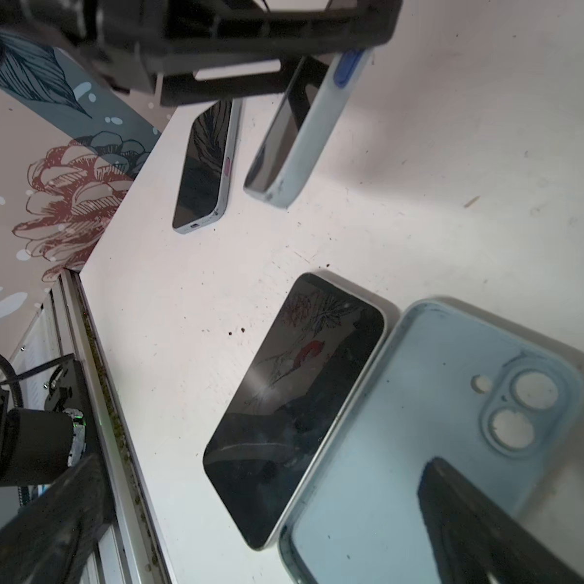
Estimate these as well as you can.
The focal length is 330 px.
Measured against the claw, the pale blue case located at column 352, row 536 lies right.
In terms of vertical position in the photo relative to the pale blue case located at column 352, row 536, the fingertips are further up.
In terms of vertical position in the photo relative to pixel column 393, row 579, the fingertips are further up.
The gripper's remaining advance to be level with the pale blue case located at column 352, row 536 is 1.2 inches.
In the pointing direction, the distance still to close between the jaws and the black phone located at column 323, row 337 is 4.1 inches.
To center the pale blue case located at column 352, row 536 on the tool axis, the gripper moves 1.8 inches to the right and 3.4 inches down.
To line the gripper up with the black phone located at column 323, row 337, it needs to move 1.6 inches to the right.
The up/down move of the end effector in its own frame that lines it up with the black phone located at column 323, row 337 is 1.1 inches down.
